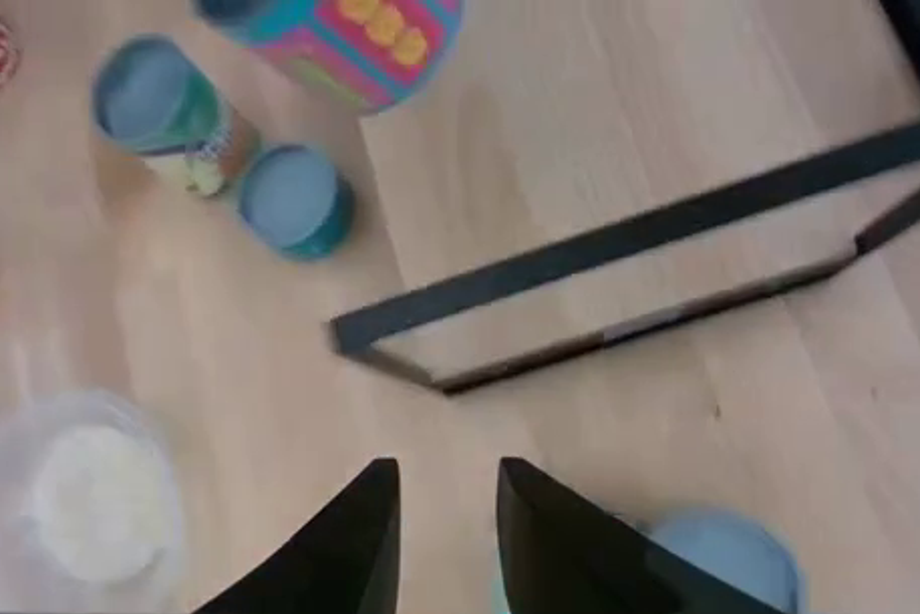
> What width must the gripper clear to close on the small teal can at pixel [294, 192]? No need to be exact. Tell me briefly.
Close to 7 cm.
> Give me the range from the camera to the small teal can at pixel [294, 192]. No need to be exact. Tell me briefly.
38 cm from the camera.
